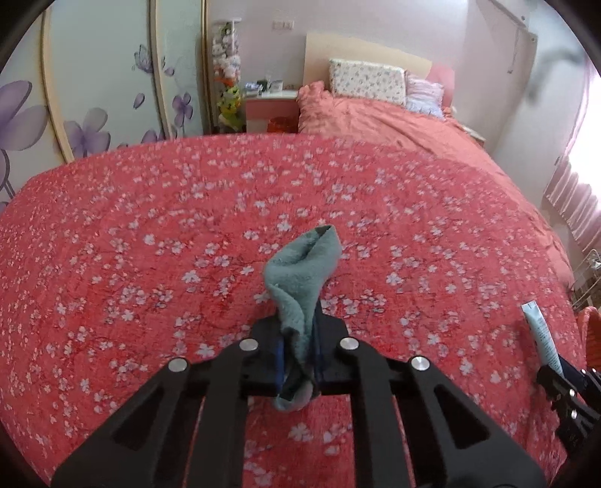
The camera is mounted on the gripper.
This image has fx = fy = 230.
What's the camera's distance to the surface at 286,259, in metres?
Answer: Its depth is about 0.113 metres.
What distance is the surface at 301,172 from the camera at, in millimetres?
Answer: Maybe 244 millimetres.
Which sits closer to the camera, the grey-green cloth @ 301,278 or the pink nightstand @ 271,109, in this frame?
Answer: Pretty sure it's the grey-green cloth.
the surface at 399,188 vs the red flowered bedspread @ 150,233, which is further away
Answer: The surface at 399,188, it's more distant.
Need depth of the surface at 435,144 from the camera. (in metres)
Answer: That's 1.080 metres.
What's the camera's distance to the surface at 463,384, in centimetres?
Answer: I'd estimate 10.3 centimetres.
